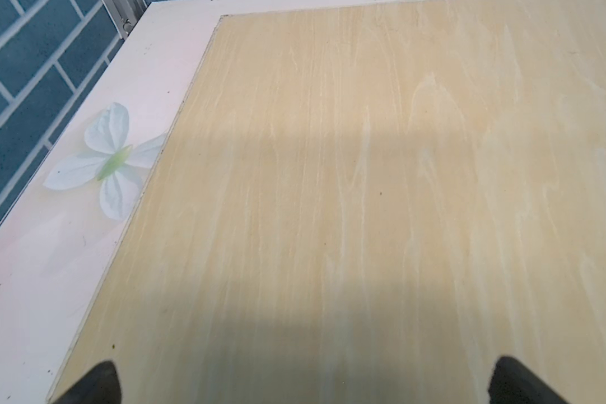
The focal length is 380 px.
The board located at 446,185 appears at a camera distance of 19.5 cm.
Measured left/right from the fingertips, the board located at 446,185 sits 7.3 cm right.
